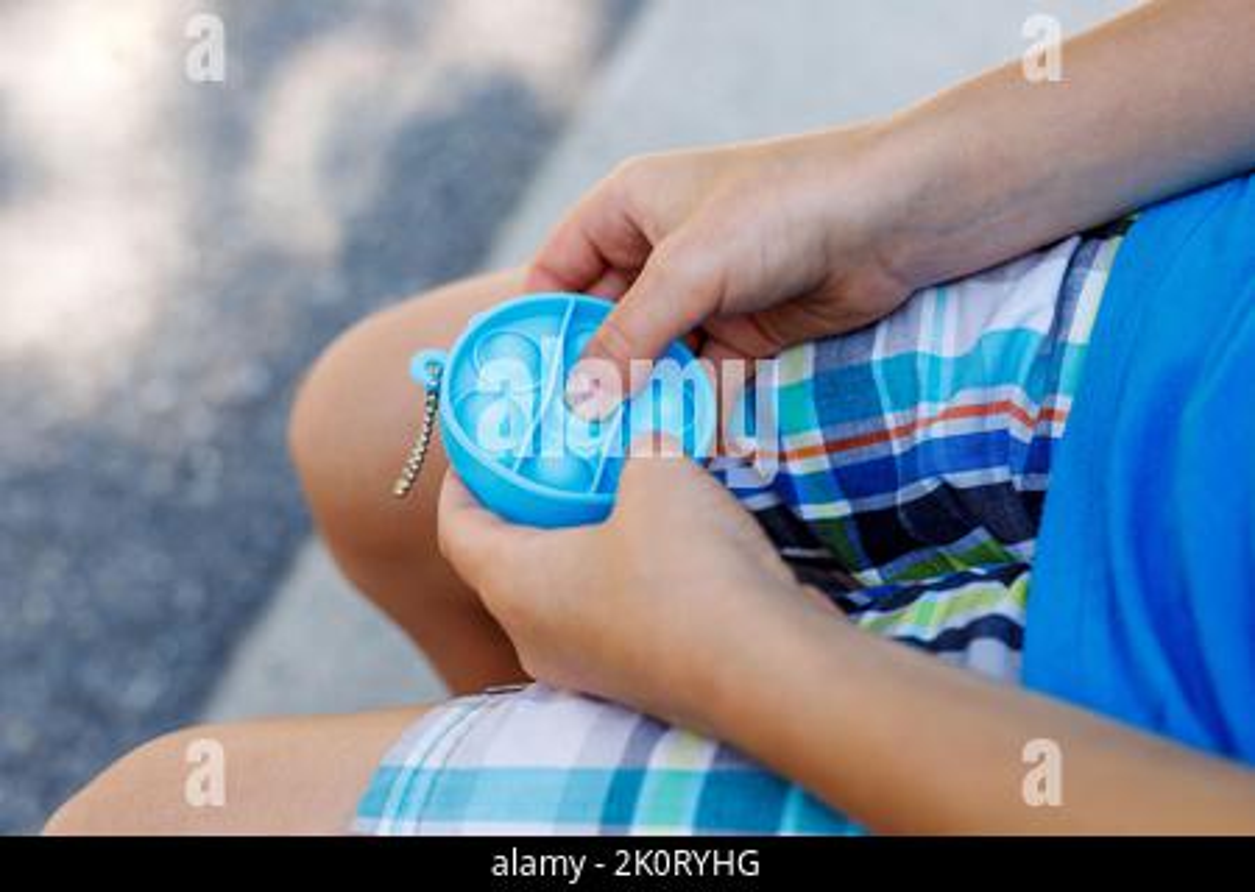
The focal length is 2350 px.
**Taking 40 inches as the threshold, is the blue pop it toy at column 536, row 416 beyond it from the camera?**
Nope

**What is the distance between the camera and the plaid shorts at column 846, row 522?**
21.9 inches

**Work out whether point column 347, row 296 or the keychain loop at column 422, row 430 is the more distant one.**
Point column 347, row 296

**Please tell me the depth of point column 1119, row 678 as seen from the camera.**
19.1 inches

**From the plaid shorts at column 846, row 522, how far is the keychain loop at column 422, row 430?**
4.4 inches

